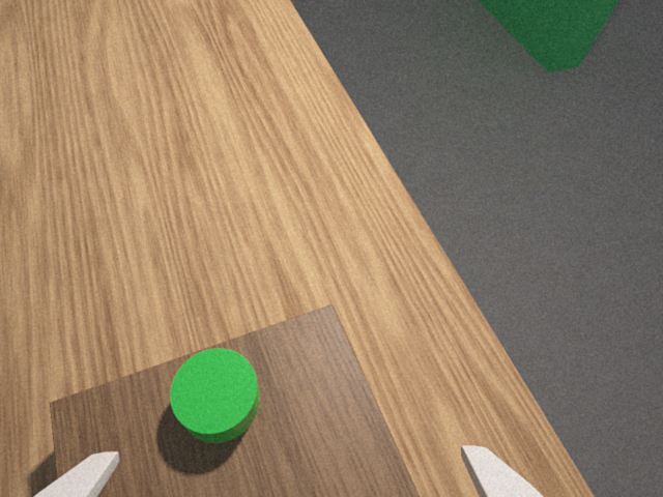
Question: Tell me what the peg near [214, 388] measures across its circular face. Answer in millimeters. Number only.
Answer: 37

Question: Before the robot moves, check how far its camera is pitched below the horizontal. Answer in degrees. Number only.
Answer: 57

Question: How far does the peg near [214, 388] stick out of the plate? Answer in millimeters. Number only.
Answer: 20

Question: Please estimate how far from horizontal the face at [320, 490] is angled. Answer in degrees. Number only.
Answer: 0

